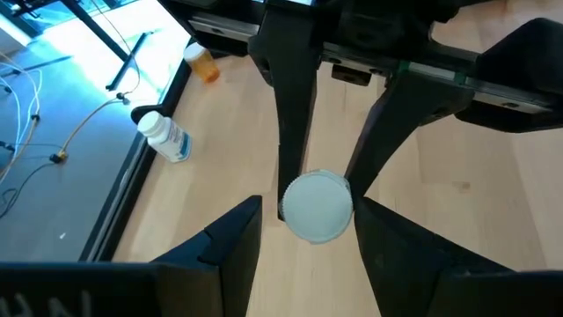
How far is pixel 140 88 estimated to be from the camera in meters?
2.60

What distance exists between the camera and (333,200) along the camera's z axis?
0.11 metres

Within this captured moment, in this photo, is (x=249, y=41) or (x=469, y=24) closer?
(x=249, y=41)

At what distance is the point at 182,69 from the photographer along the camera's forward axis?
60.6 cm

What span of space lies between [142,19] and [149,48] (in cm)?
66.1

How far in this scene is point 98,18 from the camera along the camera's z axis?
127.33 inches

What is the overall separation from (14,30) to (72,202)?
10.486 ft

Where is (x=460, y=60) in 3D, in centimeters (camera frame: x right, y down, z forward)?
(7.6, -4.4, 12.2)

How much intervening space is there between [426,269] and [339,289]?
0.26 metres

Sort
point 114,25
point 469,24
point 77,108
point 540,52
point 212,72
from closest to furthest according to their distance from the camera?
point 540,52 < point 469,24 < point 212,72 < point 77,108 < point 114,25

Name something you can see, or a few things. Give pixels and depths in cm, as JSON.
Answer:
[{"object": "cap", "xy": [318, 205], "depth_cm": 11.0}]

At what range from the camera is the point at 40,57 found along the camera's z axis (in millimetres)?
3725

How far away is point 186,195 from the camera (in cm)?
44.0

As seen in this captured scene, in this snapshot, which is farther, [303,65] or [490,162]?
[490,162]

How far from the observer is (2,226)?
2.15 metres

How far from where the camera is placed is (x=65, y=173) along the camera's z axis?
7.341 feet

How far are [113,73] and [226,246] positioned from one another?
3434 millimetres

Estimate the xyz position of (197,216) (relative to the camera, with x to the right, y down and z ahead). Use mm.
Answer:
(-126, 80, 413)
